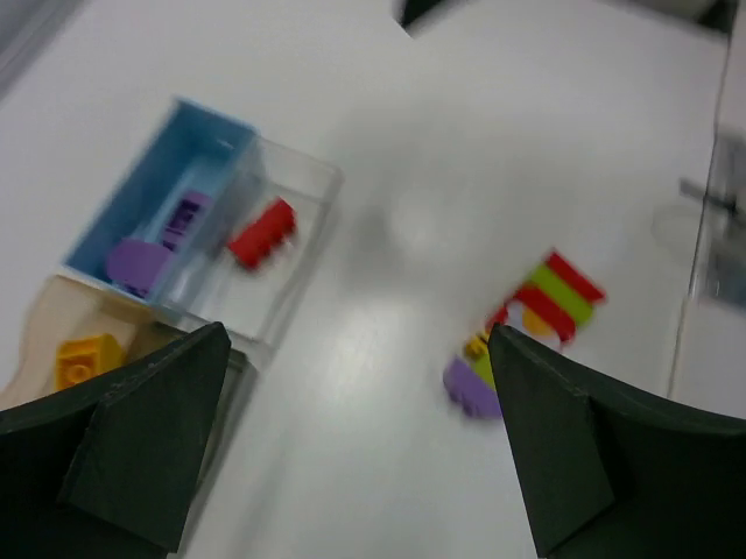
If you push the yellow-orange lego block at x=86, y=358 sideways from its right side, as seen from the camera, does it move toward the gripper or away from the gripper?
away from the gripper
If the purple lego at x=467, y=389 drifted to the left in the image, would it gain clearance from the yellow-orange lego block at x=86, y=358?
no
